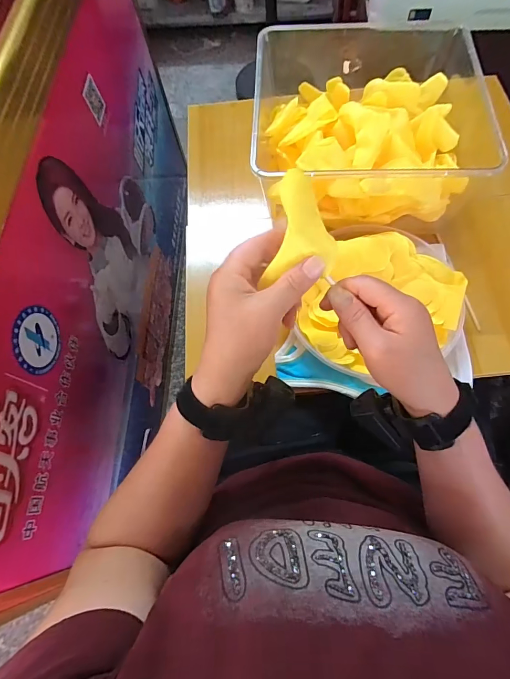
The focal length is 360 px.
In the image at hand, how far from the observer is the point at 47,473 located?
1.636ft

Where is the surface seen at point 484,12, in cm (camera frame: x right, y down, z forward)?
(60.5, -86.1, 93.6)

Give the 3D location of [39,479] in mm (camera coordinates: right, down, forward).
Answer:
(-283, 185, 484)

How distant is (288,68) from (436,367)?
3.553 ft

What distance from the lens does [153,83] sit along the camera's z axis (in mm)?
908

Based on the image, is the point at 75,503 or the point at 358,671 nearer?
the point at 358,671

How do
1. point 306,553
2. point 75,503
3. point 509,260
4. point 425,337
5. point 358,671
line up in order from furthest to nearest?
point 75,503 → point 509,260 → point 425,337 → point 306,553 → point 358,671

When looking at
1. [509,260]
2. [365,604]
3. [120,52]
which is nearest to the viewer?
[365,604]

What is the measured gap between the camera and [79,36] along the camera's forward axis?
58.2 centimetres

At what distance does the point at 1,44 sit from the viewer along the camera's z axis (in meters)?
0.43

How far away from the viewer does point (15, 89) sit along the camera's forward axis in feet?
1.45

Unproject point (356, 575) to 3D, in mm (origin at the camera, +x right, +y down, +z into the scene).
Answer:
(71, 165, 243)

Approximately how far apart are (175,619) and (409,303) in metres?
0.27

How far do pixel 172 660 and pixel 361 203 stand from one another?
1.694 ft

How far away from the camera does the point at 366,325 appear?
0.29m

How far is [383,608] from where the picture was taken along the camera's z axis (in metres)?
0.23

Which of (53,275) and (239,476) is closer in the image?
(239,476)

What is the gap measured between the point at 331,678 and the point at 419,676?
51mm

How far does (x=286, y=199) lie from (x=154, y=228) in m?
0.70

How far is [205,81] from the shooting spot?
1.42 m

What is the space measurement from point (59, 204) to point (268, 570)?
545 millimetres

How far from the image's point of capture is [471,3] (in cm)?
91.9
